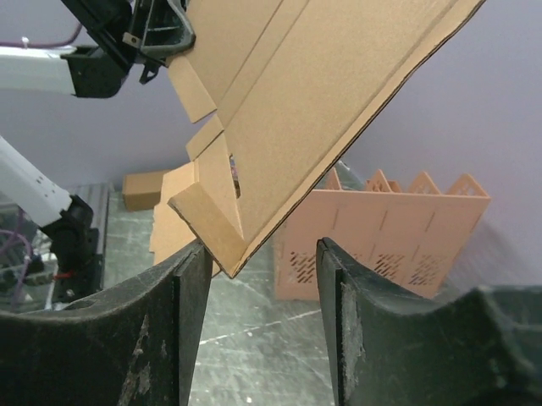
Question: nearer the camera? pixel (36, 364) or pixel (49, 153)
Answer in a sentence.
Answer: Between pixel (36, 364) and pixel (49, 153), the one more in the foreground is pixel (36, 364).

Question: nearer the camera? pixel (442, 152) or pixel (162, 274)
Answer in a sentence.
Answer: Between pixel (442, 152) and pixel (162, 274), the one more in the foreground is pixel (162, 274).

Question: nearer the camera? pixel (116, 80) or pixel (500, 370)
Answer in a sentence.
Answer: Between pixel (116, 80) and pixel (500, 370), the one more in the foreground is pixel (500, 370).

